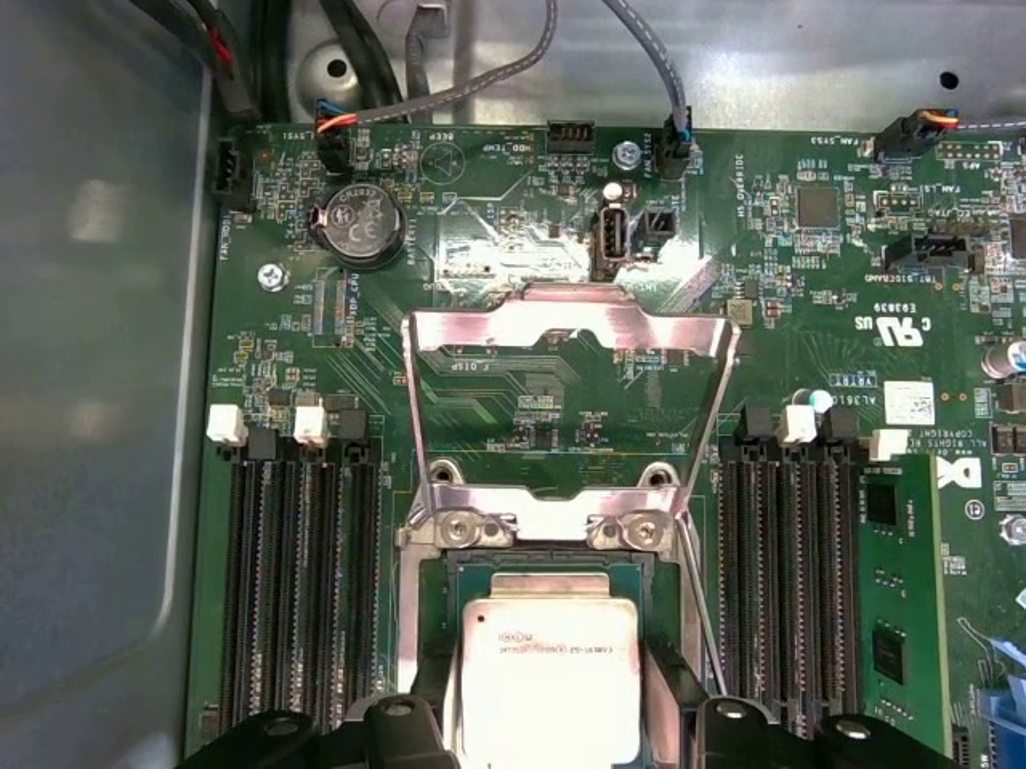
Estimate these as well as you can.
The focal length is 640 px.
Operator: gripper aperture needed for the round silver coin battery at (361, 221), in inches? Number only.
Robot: 0.9
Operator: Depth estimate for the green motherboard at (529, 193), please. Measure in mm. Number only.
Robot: 171
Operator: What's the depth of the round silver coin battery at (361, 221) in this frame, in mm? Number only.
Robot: 165
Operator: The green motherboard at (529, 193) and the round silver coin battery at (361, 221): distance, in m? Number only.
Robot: 0.046
